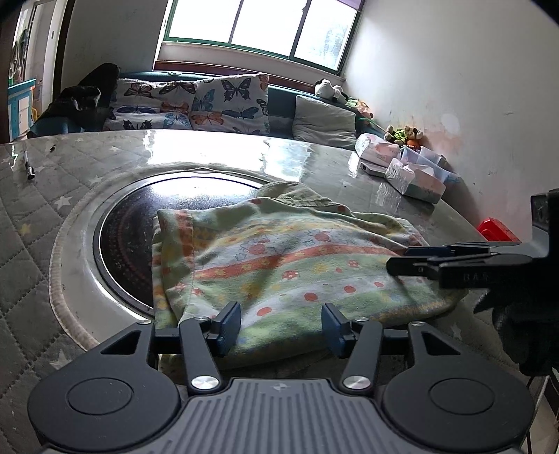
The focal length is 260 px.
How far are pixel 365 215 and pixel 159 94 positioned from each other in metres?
1.721

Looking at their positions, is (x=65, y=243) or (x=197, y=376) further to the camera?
(x=65, y=243)

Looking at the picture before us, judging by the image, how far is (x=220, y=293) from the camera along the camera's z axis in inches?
6.87

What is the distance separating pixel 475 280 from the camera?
15.9 cm

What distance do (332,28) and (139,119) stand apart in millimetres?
2477

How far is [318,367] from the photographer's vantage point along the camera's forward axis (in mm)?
162

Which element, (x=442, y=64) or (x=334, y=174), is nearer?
(x=334, y=174)

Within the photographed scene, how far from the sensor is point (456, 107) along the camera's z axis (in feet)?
4.847

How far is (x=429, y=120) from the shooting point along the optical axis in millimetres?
1746

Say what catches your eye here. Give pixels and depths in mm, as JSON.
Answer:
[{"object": "round dark plate", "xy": [122, 244], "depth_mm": 204}, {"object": "garment", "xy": [280, 265], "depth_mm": 209}, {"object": "table", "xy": [314, 161], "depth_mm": 513}]

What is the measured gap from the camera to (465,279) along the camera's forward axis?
6.46 inches

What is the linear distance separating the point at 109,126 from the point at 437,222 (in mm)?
1724

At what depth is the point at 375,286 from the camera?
21.0 centimetres

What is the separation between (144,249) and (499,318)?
0.328 metres

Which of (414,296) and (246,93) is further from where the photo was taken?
(246,93)

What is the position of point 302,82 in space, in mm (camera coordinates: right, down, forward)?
(206, -1643, 2234)

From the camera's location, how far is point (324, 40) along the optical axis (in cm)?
230.9

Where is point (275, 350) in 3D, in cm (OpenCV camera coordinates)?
(-0.4, 6.3, 14.8)
